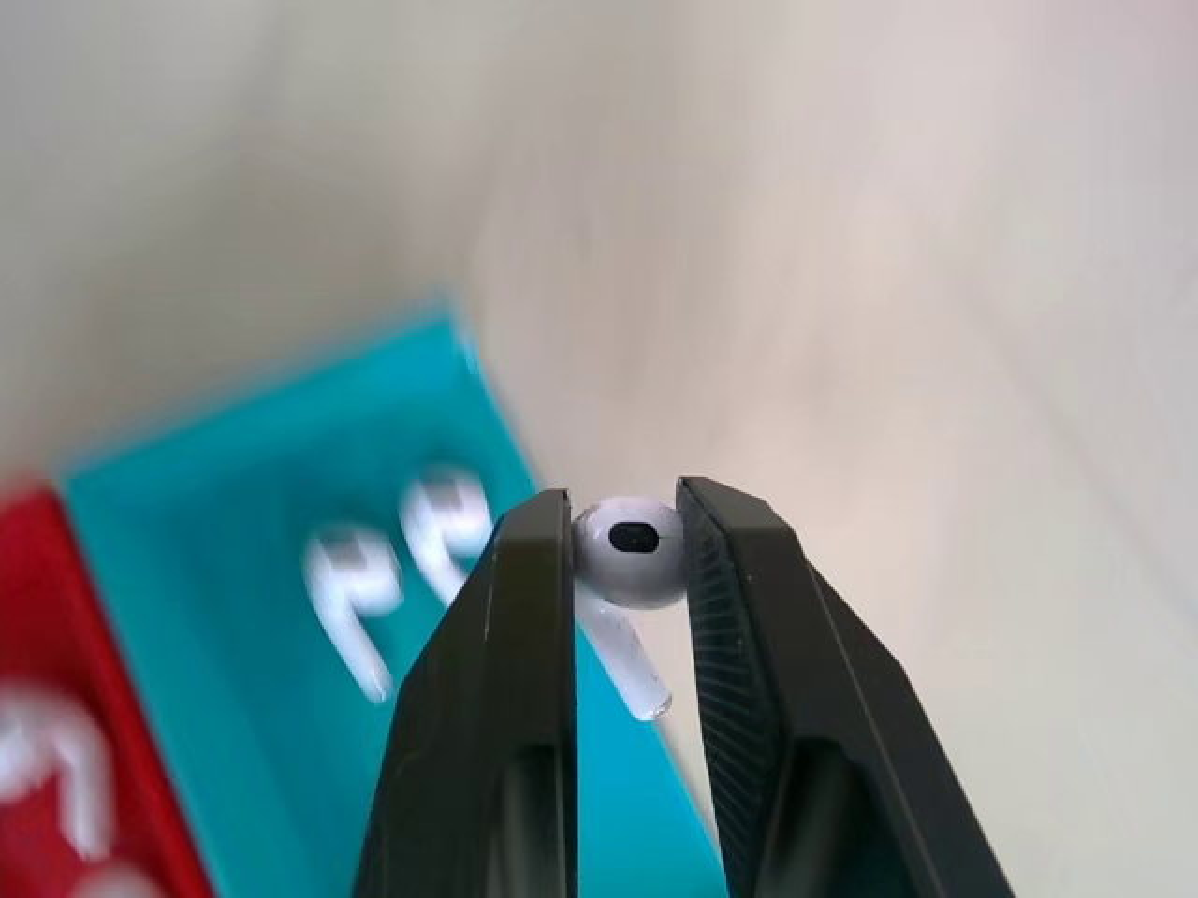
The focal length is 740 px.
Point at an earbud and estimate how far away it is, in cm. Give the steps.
Location: (350, 569)
Edge pixels: (353, 526), (353, 674)
Span in pixels = 674 - 526 = 148 px
Actual span ≈ 3.1 cm
Depth = focal length × actual span / span in pixels = 740 × 3.1 / 148 = 15.5 cm
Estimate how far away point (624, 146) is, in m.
0.193
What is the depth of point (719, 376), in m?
0.183
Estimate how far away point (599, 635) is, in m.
0.108
